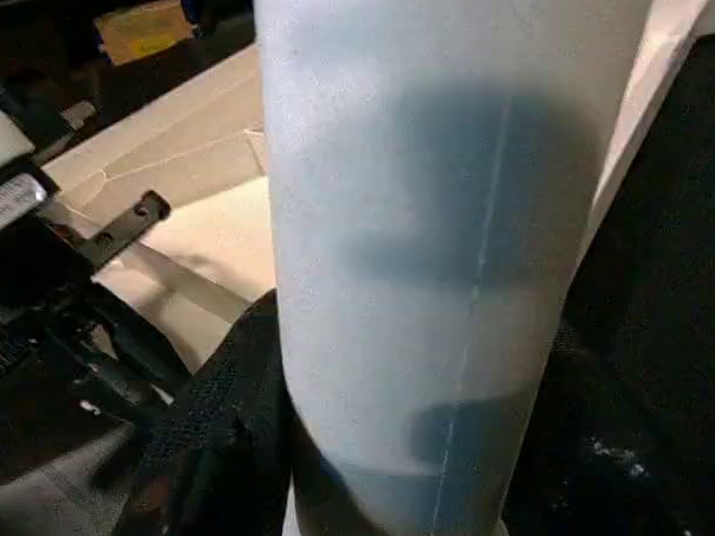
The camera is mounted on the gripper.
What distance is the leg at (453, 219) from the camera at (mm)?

In camera coordinates, the leg at (453, 219) has a depth of 49 mm.

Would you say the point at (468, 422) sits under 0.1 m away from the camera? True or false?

true

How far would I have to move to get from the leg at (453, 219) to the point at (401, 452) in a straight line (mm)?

Measured in 3D, the distance from the leg at (453, 219) to the point at (401, 452) is 34 mm.

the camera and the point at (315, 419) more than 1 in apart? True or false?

true

